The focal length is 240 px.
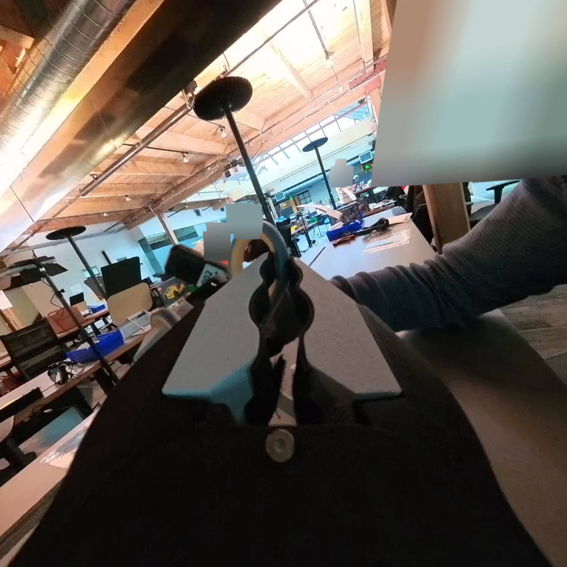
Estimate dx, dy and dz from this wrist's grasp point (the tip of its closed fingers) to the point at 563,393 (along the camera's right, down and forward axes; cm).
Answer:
(24.7, 11.2, 5.8)

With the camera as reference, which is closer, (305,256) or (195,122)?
(305,256)

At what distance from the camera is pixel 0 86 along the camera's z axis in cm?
243.3

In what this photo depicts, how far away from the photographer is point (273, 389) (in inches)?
12.21

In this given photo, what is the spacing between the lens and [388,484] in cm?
4.5

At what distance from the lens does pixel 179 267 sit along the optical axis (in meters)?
0.323

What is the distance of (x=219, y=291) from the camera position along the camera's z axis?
10.2cm

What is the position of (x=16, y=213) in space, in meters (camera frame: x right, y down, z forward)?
(-4.222, -1.112, 3.756)

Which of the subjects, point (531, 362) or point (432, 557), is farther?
point (531, 362)

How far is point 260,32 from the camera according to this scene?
10.047 ft

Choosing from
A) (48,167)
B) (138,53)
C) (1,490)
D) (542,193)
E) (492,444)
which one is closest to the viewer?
(492,444)

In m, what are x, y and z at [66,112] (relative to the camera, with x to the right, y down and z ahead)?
(-2.210, -1.747, 2.424)

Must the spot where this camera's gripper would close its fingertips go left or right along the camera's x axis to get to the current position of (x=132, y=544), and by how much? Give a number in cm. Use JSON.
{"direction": "left", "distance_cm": 2.5}

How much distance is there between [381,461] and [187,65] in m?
2.712

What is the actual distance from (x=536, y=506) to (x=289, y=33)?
501.8 centimetres

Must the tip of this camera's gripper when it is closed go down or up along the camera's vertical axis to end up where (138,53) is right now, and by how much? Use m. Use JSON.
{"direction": "up", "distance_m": 1.951}

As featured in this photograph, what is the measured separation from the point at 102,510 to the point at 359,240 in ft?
5.318

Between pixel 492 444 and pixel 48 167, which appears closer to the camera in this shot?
pixel 492 444

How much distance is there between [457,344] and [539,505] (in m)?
0.180

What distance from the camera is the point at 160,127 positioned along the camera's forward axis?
3672 mm

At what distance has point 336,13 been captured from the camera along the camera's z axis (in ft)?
11.336

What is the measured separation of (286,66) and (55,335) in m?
5.131

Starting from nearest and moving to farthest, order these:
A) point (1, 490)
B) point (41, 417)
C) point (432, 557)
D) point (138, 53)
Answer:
point (432, 557), point (1, 490), point (41, 417), point (138, 53)

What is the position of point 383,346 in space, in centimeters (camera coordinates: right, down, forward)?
(3.3, 2.1, 7.8)

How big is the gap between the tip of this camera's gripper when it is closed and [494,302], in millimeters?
318

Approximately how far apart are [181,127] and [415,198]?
15.584 feet

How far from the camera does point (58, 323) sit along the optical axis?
10.951 feet
